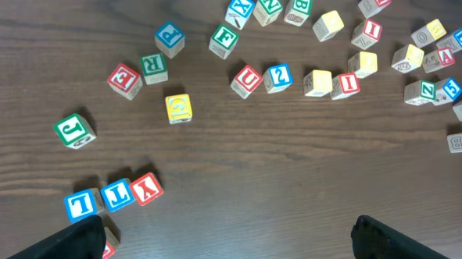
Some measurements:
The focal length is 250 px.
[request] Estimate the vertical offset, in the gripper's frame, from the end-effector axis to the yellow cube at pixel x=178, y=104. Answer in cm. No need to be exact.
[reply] down 3 cm
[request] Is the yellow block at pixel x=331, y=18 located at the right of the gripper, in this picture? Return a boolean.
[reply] true
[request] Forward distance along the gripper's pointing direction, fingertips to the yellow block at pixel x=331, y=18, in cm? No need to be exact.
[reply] 36 cm
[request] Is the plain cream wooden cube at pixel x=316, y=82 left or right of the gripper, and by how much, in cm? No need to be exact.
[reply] right 13 cm
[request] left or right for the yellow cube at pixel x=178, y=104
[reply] left
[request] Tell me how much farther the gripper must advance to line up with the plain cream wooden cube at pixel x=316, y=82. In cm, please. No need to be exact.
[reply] 30 cm
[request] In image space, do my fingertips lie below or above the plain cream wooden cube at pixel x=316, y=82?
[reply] below
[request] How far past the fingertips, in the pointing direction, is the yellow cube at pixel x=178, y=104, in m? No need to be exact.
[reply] 0.24 m
